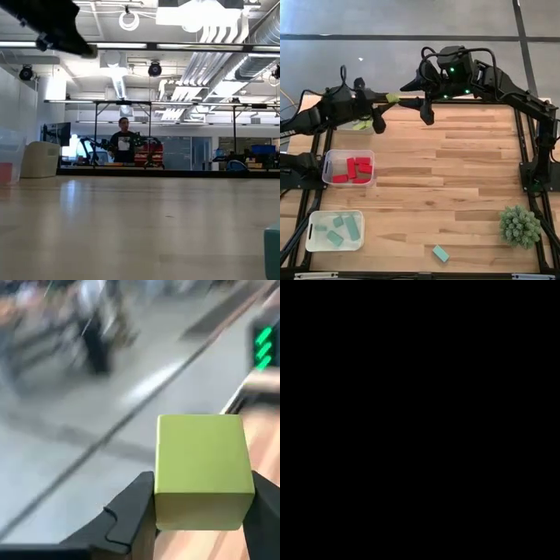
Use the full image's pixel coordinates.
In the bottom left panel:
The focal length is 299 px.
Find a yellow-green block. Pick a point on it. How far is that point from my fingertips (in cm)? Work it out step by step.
Where the fingertips would meet: at (199, 487), depth ≈ 11.0 cm
Yellow-green block: at (203, 464), depth ≈ 9.3 cm
Forward = object depth - fingertip depth = 9.3 - 11.0 = -1.7 cm
Right of the fingertips ≈ 0.0 cm
Down from the fingertips ≈ -1.0 cm
Total distance = sqrt(forward^2 + right^2 + down^2) = sqrt((-1.7)^2 + 0.0^2 + (-1.0)^2) = 2.0 cm
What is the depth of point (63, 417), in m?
2.763
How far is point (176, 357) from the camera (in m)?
3.523
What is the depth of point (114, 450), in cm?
219.8
